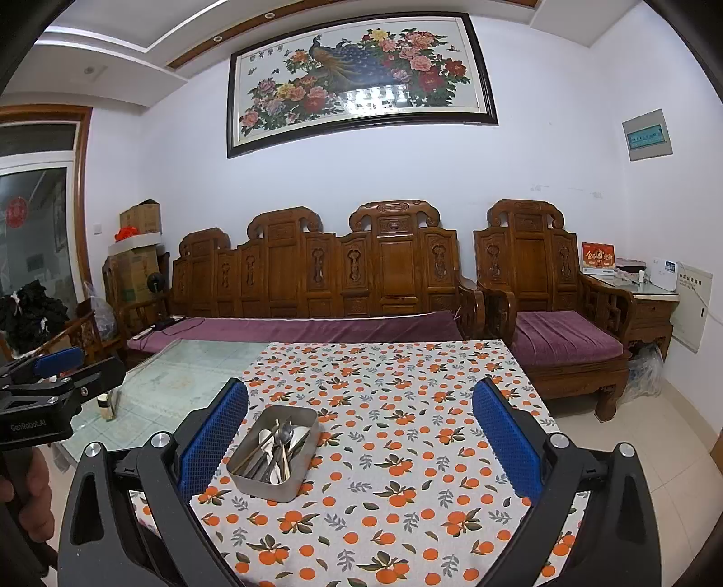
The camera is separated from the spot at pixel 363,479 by 41 centimeters.
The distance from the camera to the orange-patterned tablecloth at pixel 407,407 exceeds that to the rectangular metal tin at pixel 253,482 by 25 centimeters.
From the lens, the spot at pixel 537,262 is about 138 centimeters away.
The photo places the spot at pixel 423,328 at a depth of 133 centimeters.
